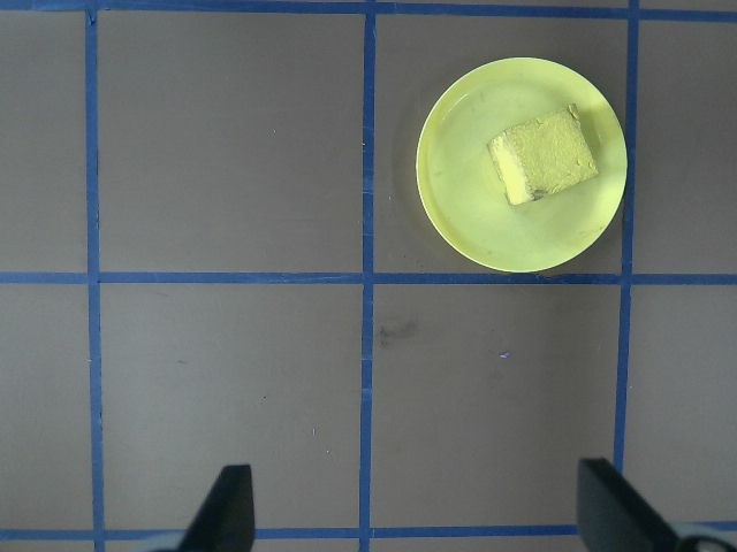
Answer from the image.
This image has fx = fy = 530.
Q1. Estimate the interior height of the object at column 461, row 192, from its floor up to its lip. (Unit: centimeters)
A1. 1.4

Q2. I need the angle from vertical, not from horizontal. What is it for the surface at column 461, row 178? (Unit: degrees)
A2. 89

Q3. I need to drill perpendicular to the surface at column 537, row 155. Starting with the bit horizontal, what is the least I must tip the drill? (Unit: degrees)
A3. 86

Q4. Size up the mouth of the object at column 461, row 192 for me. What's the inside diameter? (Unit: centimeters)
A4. 17.3

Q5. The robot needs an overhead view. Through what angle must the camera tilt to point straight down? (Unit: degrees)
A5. 4

